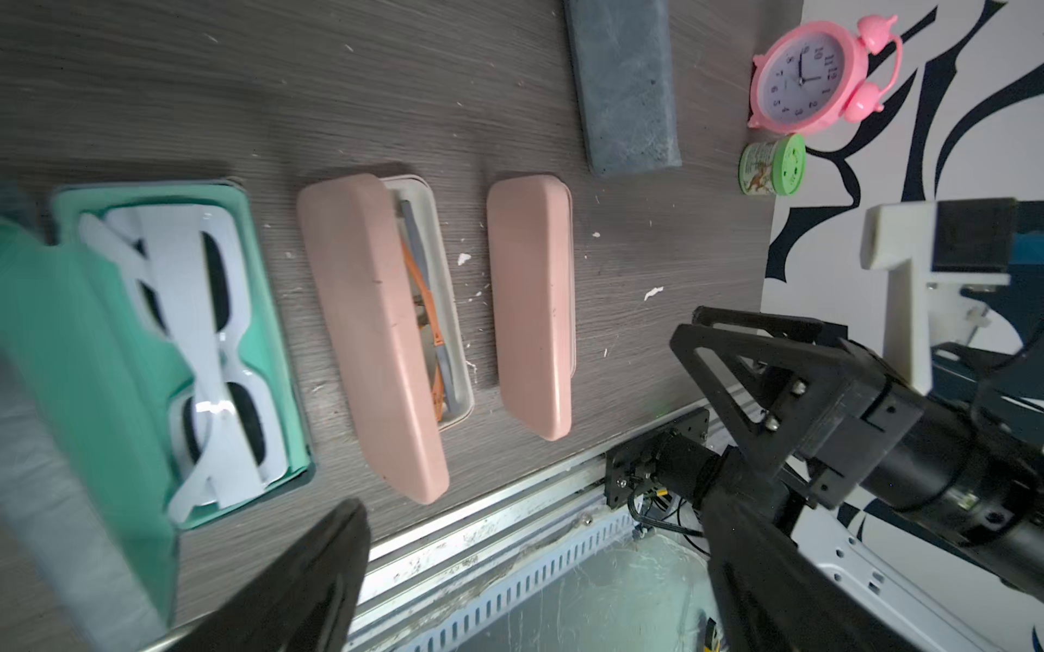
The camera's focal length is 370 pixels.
need distance the pink case at 530,202 to the pink clock at 810,87
42.2 centimetres.
How long is the pink case at 530,202 please?
15.8 centimetres.
